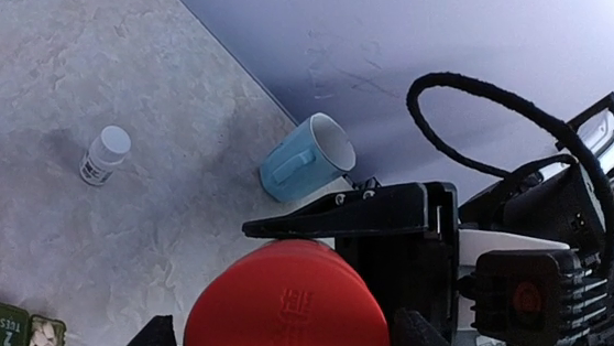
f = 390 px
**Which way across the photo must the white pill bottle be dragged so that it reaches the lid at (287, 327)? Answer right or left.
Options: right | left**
right

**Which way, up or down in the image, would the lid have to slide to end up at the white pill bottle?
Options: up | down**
up

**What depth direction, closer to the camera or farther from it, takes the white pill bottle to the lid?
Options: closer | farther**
closer

